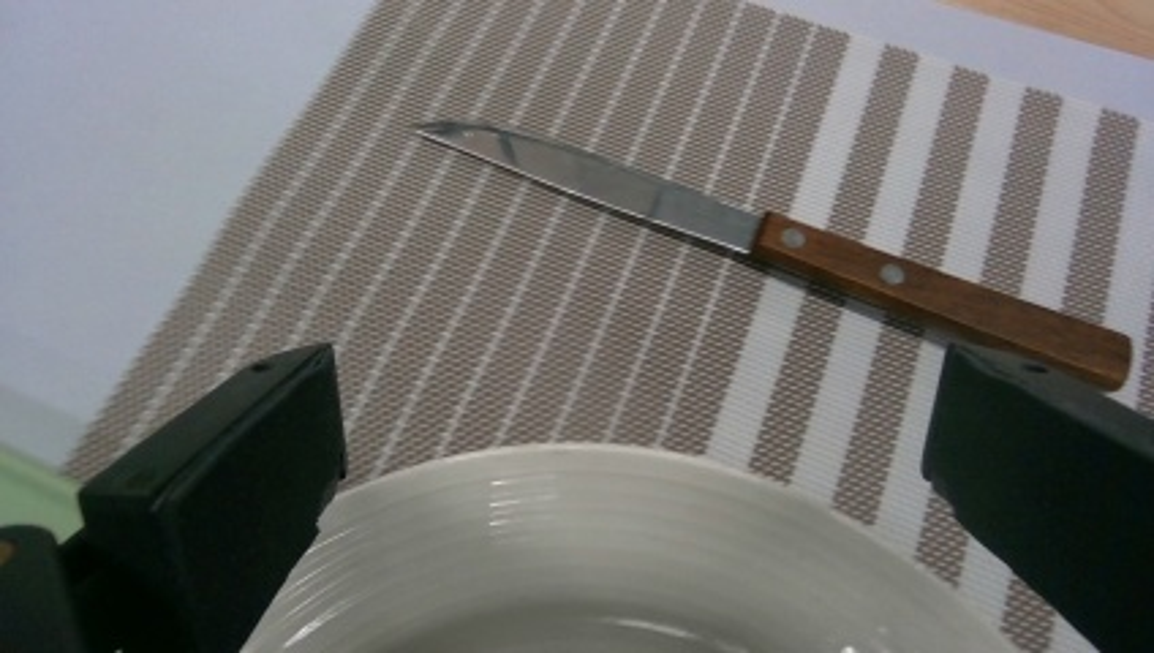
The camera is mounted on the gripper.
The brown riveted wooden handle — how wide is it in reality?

13 millimetres

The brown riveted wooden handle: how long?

97 millimetres

